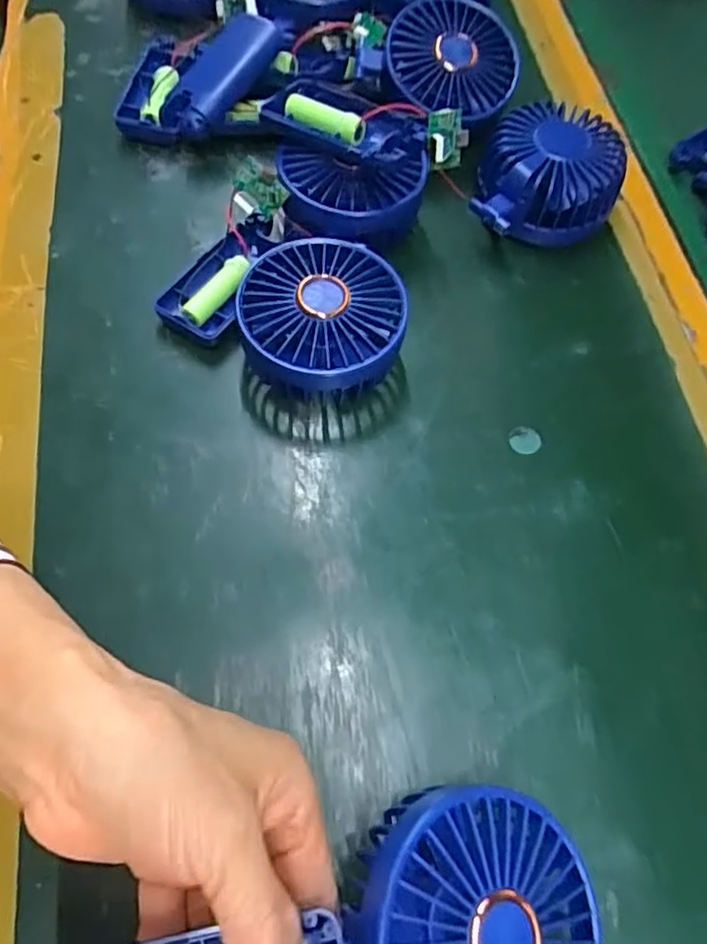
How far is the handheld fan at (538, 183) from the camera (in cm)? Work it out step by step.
Edge pixels: (573, 107), (529, 245)
Physical size ≈ 9.0 cm
Apparent size = √((573 − 529)² + (245 − 107)²) = 145 px
Focal length ≈ 640 px
Depth = focal length × physical size / apparent size = 640 × 9.0 / 145 = 39.7 cm
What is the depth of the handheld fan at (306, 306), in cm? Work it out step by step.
Edge pixels: (177, 315), (408, 315)
Physical size ≈ 12.7 cm
Apparent size = 408 − 177 = 231 px
Depth = focal length × physical size / apparent size = 640 × 12.7 / 231 = 35.2 cm
